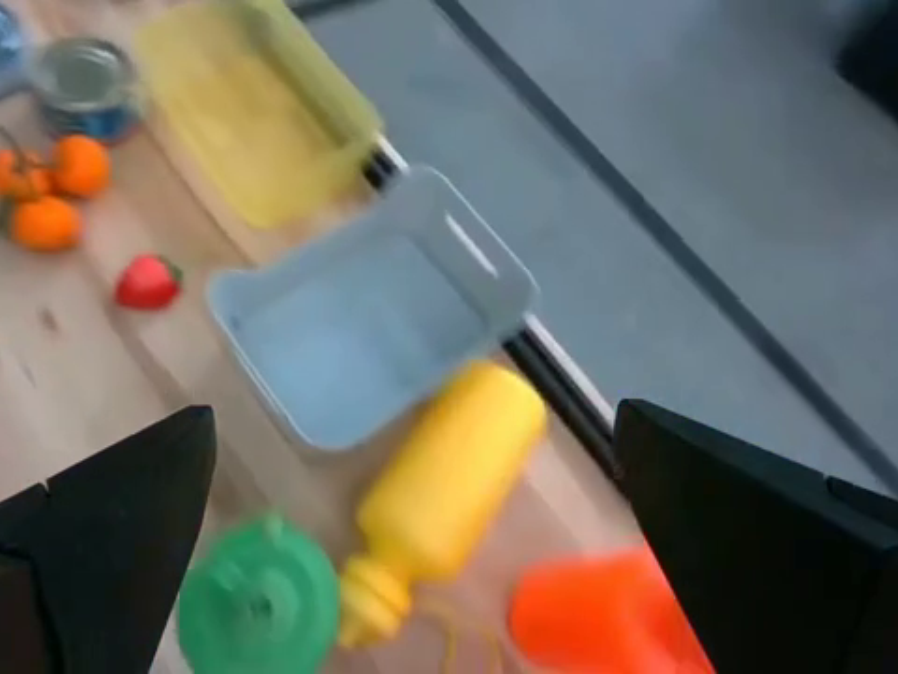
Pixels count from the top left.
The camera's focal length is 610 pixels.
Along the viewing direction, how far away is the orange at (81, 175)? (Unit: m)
Approx. 0.448 metres.
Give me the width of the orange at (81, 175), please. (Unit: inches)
Approx. 1.5 inches.
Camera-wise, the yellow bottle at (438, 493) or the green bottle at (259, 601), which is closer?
The green bottle.
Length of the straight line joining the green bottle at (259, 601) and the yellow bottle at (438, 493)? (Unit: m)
Approx. 0.171 metres.
